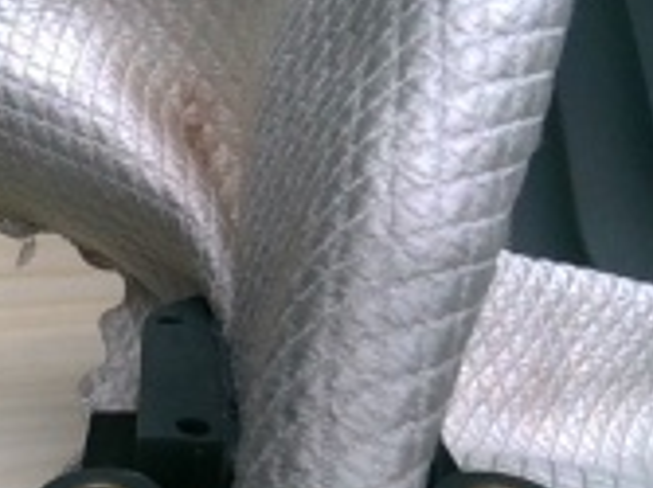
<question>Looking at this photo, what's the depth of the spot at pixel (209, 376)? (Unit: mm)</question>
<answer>about 92mm</answer>
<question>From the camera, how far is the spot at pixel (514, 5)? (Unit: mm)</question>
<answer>about 83mm</answer>
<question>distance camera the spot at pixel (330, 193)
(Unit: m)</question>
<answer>about 0.081m</answer>
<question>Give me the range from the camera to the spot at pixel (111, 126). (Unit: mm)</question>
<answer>about 121mm</answer>
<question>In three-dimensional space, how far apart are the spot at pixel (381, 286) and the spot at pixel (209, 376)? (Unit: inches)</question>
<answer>about 1.0in</answer>
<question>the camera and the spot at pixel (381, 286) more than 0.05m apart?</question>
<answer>yes</answer>
